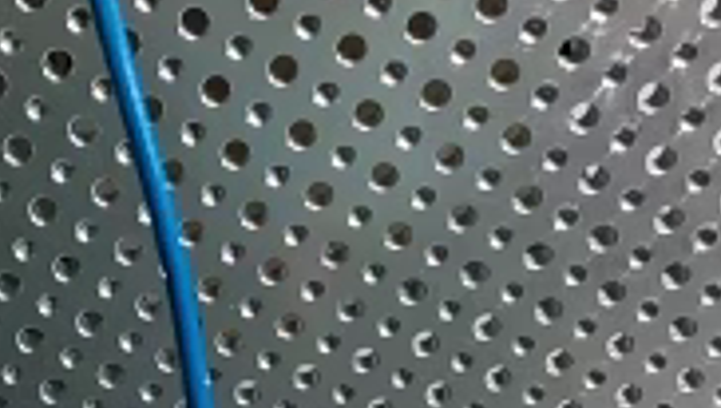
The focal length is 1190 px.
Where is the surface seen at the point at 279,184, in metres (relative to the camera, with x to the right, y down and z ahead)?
(-0.024, -0.006, 0.360)

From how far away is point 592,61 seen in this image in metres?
0.356

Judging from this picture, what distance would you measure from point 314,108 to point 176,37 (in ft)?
0.147

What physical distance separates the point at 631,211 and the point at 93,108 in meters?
0.165

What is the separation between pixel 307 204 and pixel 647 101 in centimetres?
10.4

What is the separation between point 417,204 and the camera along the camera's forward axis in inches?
14.50

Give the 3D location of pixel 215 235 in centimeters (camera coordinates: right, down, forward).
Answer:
(-4.4, 0.9, 36.1)

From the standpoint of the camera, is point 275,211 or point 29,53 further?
point 275,211

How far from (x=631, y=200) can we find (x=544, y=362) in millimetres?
59

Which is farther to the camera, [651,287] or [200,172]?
[651,287]

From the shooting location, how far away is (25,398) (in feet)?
1.226

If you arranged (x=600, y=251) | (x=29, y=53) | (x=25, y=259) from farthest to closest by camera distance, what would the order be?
(x=600, y=251) > (x=25, y=259) > (x=29, y=53)

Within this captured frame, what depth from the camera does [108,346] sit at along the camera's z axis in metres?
0.370

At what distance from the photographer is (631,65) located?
14.09 inches

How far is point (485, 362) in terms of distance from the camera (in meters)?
0.391

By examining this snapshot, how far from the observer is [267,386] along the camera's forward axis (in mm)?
383

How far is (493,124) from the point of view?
35.9 centimetres

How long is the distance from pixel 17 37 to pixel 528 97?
14.7 centimetres

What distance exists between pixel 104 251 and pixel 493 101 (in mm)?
123

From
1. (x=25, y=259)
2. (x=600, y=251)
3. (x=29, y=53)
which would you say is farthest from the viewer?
(x=600, y=251)

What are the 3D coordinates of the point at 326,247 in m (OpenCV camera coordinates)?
(-0.010, 0.014, 0.373)

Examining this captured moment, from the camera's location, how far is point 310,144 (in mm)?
355

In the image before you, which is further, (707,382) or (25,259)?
(707,382)
